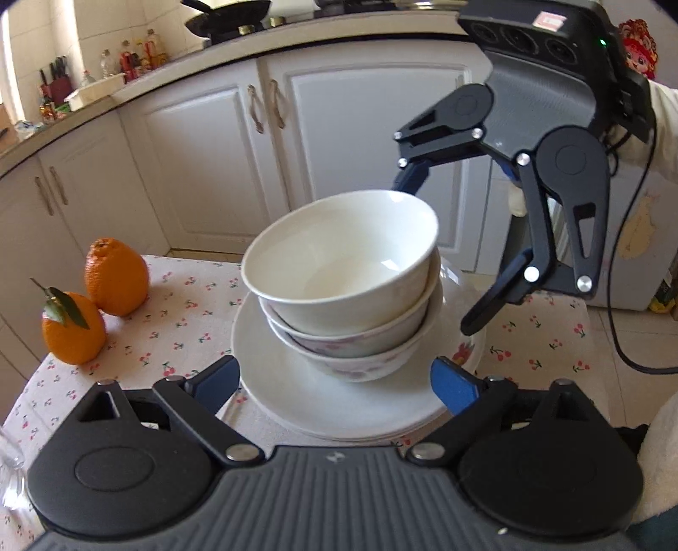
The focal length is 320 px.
The top bowl at column 339, row 254 lies at roughly 20.0 cm from the camera.
Of pixel column 142, row 386 and the cherry-print cloth at column 178, row 314, the more distant from the viewpoint is the cherry-print cloth at column 178, row 314.
The vector from pixel column 142, row 386 to the top bowl at column 339, row 254 has a length of 21.3 cm.
Pixel column 361, row 539 and pixel column 312, row 178 differ in depth, and the closer of them is pixel column 361, row 539.
From the look of it, pixel column 119, row 70 is 88.2 cm from the camera.
In camera coordinates, pixel column 484, row 206 has a depth of 77.5 cm.
Between pixel column 490, row 374 and pixel column 220, row 316, the one closer to the camera is pixel column 490, row 374.
From pixel column 312, row 178 to the cherry-print cloth at column 178, row 314 it is 66.1 cm.
